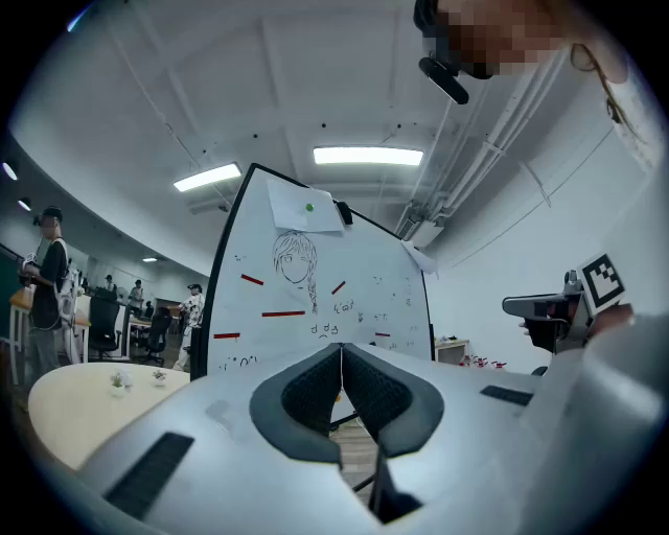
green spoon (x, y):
no green spoon in view
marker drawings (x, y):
x=295, y=261
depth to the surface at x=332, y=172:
2.52 m
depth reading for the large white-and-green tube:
not in frame
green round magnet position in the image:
x=309, y=206
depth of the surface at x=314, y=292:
0.51 m
